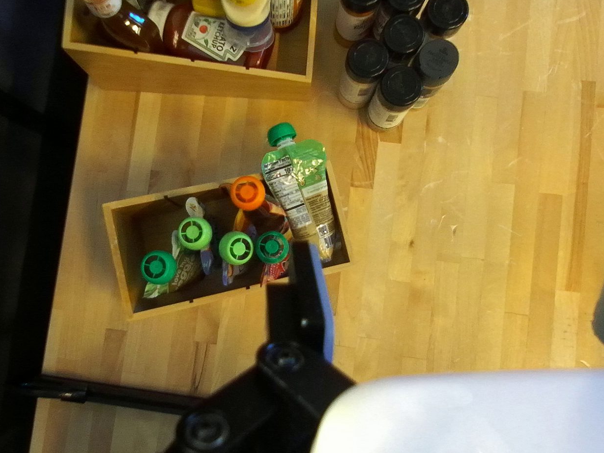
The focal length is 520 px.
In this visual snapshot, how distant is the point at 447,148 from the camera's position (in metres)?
0.666

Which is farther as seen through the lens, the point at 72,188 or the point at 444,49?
the point at 72,188

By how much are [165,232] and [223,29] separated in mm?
250

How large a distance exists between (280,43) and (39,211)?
0.481 meters

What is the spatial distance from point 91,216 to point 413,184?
407 millimetres

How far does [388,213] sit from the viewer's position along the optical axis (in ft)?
2.150

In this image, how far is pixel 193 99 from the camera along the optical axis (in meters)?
0.660

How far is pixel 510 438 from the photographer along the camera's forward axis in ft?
0.246

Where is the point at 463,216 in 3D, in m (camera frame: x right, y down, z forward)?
(0.194, -0.012, 0.659)

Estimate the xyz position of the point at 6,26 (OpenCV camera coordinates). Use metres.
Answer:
(-0.431, -0.292, 0.719)

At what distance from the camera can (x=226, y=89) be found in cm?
63.4

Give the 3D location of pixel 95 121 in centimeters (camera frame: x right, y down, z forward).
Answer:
(-26.9, -13.7, 65.2)

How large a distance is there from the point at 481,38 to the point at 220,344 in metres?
0.504

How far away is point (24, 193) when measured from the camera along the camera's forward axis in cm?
79.3

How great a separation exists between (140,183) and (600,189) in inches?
22.17

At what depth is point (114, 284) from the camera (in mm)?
634

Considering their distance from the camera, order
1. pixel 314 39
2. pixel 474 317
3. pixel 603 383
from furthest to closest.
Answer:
pixel 474 317
pixel 314 39
pixel 603 383

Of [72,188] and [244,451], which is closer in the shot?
[244,451]

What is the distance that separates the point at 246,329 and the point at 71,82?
540 mm

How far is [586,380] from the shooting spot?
0.085m

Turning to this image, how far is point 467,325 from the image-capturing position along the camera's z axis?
0.645 m

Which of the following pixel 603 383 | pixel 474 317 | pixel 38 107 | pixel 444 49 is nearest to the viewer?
pixel 603 383

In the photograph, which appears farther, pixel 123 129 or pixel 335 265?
pixel 123 129
